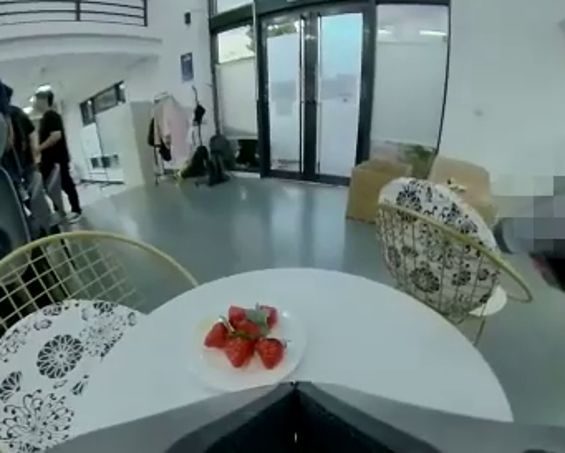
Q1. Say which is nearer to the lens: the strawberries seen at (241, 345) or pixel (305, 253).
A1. the strawberries seen at (241, 345)

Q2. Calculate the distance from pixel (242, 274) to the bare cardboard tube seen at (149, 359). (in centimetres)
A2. not in frame

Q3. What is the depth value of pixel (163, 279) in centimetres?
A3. 171 cm

